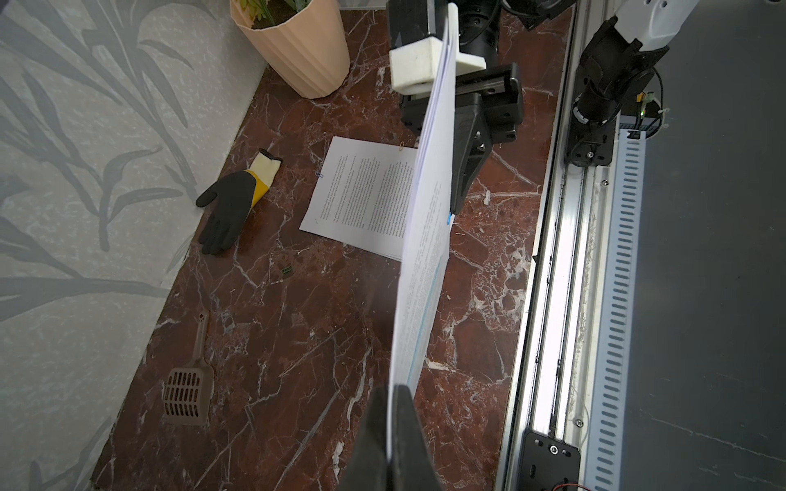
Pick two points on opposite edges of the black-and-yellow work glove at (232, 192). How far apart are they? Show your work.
Actual span ≈ 23.9 cm
Opposite edges: (201, 243), (261, 148)
Apparent span = √((261 - 201)² + (243 - 148)²) = 112 px
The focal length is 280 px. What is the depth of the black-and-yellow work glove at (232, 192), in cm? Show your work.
Distance from the camera = focal length · actual span / apparent span = 280 · 23.9 / 112 = 59.8 cm
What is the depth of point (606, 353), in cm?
40.2
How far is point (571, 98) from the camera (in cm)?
51.4
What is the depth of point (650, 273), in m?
0.415
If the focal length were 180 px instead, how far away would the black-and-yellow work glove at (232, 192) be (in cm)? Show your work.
Distance from the camera = focal length · actual span / apparent span = 180 · 23.9 / 112 = 38.4 cm
